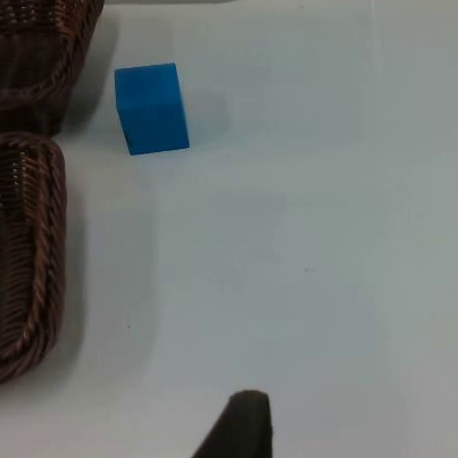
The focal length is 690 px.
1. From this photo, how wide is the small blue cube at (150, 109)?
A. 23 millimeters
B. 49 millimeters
B
